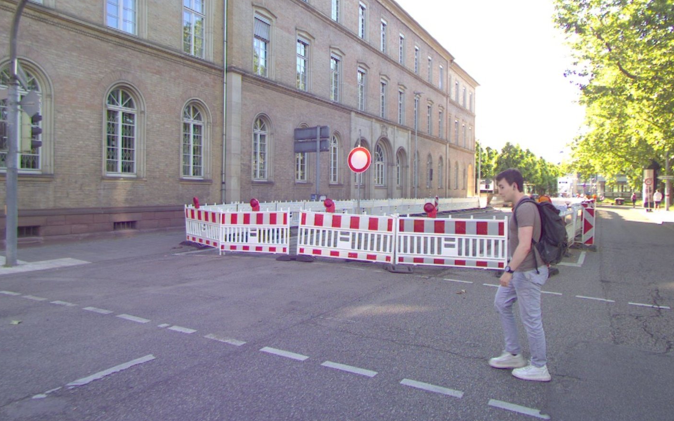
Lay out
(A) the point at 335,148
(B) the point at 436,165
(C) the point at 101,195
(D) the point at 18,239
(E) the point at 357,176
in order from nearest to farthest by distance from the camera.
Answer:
(D) the point at 18,239
(C) the point at 101,195
(A) the point at 335,148
(E) the point at 357,176
(B) the point at 436,165

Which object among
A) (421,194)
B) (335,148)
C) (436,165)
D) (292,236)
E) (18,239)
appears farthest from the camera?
(436,165)

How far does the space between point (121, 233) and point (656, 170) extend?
55531mm

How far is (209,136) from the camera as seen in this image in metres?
17.2

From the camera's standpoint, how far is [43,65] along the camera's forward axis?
11.7 metres

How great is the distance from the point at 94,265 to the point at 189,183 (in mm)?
7331

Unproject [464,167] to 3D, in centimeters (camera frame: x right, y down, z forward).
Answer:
(1391, -452, 5221)

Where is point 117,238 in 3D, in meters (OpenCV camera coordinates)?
(-6.36, 0.78, 13.31)

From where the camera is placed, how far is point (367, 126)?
2892cm

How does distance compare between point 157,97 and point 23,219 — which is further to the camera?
point 157,97

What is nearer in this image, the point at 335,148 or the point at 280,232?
the point at 280,232

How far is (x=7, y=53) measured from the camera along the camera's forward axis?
910 cm

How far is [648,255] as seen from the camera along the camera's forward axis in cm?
1244

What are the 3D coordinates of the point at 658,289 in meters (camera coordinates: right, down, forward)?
(5.36, 1.26, 8.22)

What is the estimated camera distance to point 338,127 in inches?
1009

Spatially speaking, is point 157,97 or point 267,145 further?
point 267,145

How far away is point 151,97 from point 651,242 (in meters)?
16.5

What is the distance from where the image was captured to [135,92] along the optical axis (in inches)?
564

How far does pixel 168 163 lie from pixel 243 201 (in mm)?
2901

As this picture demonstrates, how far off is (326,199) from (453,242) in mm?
7171

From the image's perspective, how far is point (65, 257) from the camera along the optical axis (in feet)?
33.6

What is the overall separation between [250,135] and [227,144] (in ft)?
4.72

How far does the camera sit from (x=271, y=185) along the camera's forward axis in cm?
2038
